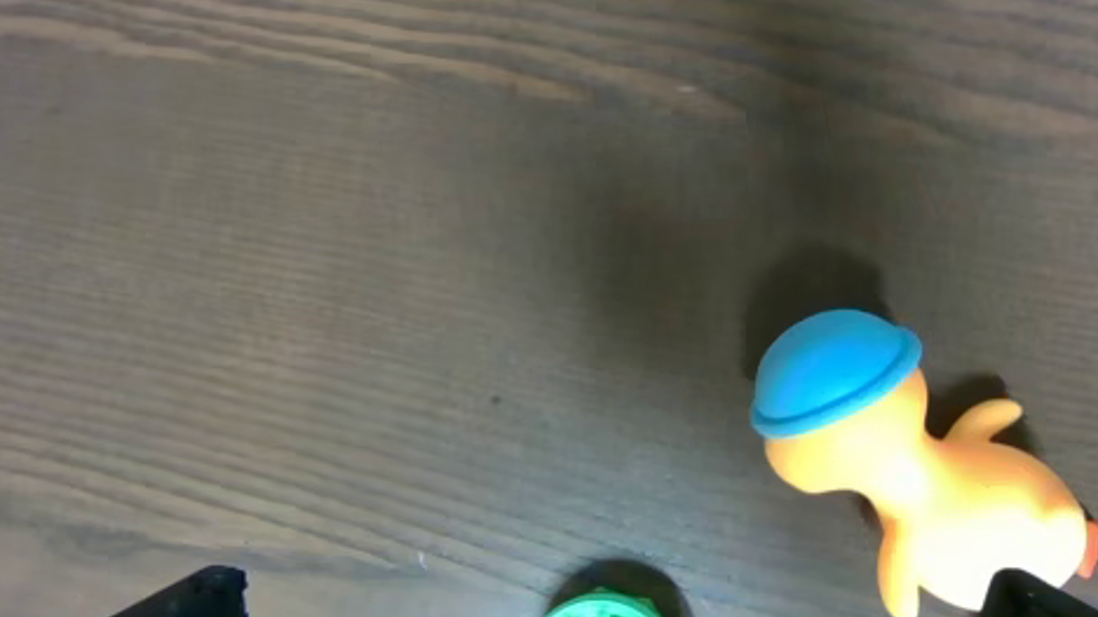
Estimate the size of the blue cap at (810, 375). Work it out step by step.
Real span ~ 4.8 cm
Opposite edges: (754, 404), (905, 328)
Span in pixels = sqrt((905 - 754)**2 + (404 - 328)**2) = 169 px
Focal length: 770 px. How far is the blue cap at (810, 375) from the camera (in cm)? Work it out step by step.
Depth = focal length * real span / span in pixels = 770 * 4.8 / 169 = 21.9 cm
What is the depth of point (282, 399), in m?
0.29
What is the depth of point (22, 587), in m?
0.29
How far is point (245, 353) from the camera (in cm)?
29.1
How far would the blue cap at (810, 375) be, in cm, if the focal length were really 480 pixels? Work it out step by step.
Depth = focal length * real span / span in pixels = 480 * 4.8 / 169 = 13.6 cm
